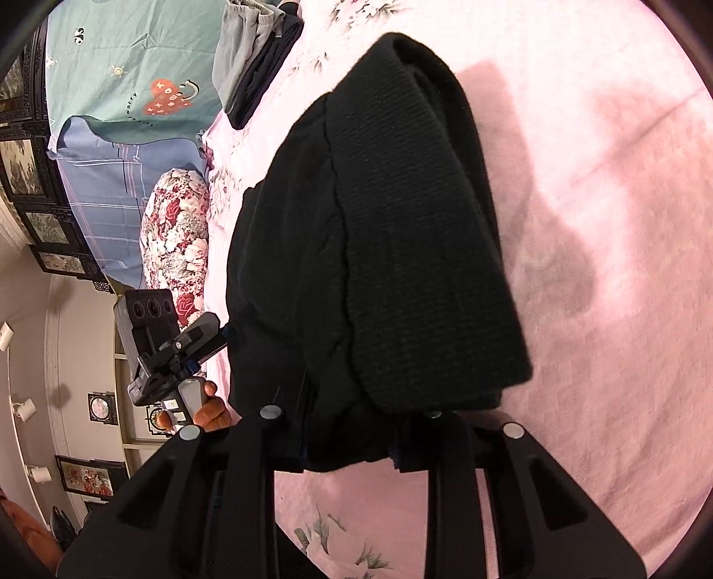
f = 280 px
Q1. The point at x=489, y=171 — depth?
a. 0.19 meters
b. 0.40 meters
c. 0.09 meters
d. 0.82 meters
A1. c.

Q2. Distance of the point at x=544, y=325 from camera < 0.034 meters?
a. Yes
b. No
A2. b.

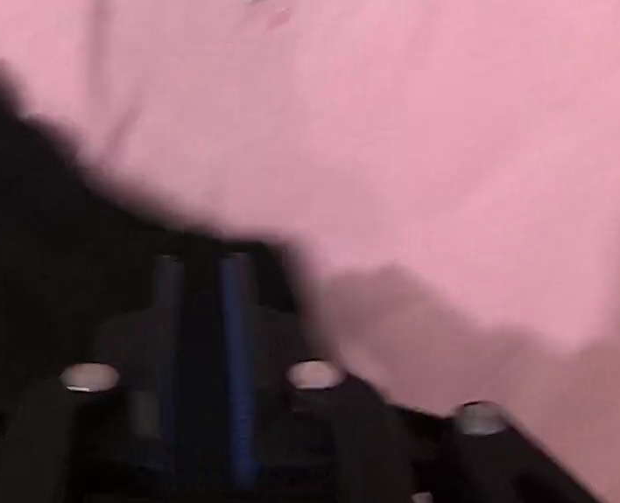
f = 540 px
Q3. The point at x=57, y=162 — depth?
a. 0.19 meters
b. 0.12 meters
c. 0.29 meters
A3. a.

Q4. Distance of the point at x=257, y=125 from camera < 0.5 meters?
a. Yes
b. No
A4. a.

